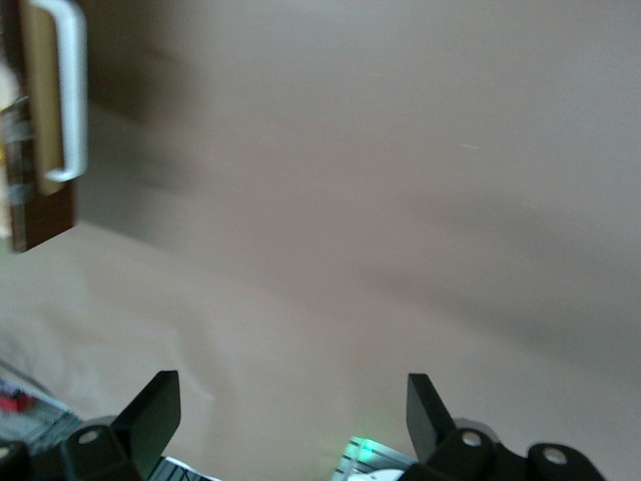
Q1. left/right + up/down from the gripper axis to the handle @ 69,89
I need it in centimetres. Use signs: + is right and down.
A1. -22.7, -18.0

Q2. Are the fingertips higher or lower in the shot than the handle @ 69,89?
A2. lower

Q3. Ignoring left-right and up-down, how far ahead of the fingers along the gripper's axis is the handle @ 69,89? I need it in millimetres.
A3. 224

